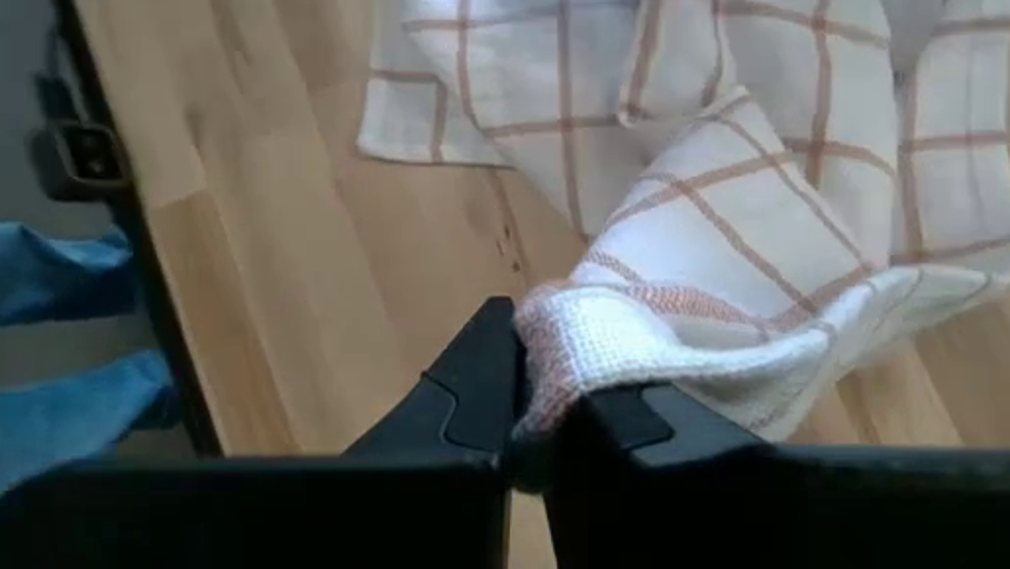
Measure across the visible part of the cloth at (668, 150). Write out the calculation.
Real size ≈ 33.5 cm
Edges: (363, 150), (1005, 150)
Apparent size = 1005 - 363 = 642 px
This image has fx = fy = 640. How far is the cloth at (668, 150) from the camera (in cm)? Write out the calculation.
Distance = focal length * real size / apparent size = 640 * 33.5 / 642 = 33.4 cm
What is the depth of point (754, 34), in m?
0.308
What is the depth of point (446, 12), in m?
0.365
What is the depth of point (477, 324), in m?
0.090
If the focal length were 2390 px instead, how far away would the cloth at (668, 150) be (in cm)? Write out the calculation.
Distance = focal length * real size / apparent size = 2390 * 33.5 / 642 = 124.7 cm
